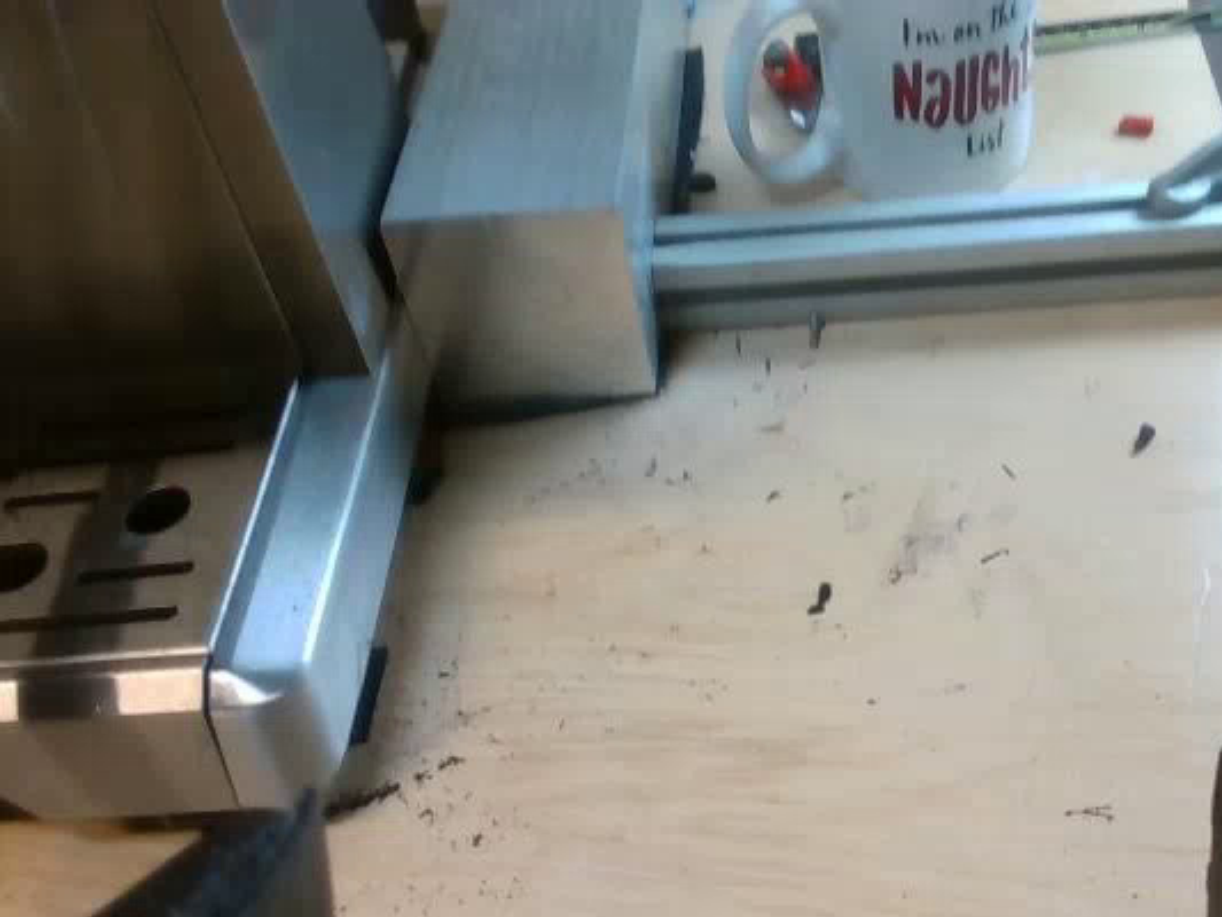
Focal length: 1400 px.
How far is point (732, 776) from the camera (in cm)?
38.8
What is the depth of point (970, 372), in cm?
48.4
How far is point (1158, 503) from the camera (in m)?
0.43
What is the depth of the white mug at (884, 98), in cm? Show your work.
Physical size ≈ 11.5 cm
Opposite edges: (725, 98), (1032, 98)
Apparent size = 1032 - 725 = 307 px
Distance from the camera = focal length × physical size / apparent size = 1400 × 11.5 / 307 = 52.4 cm
